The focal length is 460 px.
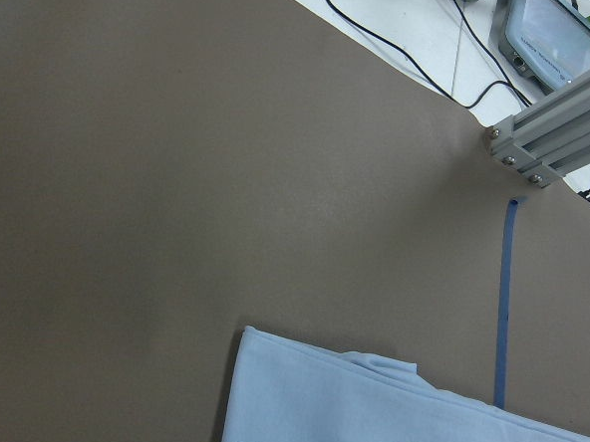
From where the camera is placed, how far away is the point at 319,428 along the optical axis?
0.806 feet

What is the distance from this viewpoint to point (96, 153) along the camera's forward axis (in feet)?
0.794

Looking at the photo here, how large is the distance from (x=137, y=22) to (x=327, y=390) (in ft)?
0.801

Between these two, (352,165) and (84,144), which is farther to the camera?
(352,165)

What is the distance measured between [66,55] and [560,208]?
0.413 m

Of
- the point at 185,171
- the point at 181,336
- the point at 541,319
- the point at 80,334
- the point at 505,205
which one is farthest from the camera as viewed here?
the point at 505,205

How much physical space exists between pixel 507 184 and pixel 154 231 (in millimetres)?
299

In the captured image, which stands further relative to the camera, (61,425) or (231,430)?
(231,430)

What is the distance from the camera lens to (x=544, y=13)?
2.402ft

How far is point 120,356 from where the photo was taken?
21.5cm

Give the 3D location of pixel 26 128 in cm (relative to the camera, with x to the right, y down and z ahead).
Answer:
(-13.4, -4.6, 23.0)

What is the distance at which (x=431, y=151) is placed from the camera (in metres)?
0.367

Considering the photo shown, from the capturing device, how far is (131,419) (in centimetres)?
20.8

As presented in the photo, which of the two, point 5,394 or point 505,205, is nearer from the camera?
point 5,394

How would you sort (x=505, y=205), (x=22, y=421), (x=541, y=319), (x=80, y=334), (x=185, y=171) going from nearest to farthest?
(x=22, y=421), (x=80, y=334), (x=185, y=171), (x=541, y=319), (x=505, y=205)

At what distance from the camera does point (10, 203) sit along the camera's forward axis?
216mm

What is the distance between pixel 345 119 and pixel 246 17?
0.100 metres

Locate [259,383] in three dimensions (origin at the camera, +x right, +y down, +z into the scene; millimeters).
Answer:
(-18, 84, 239)

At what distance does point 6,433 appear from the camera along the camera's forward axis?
0.610ft

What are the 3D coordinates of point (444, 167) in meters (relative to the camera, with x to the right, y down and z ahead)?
(0.119, -0.042, 0.368)

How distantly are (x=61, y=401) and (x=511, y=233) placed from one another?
33.7 cm

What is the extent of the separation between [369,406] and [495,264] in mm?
163

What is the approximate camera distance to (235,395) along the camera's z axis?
9.14 inches
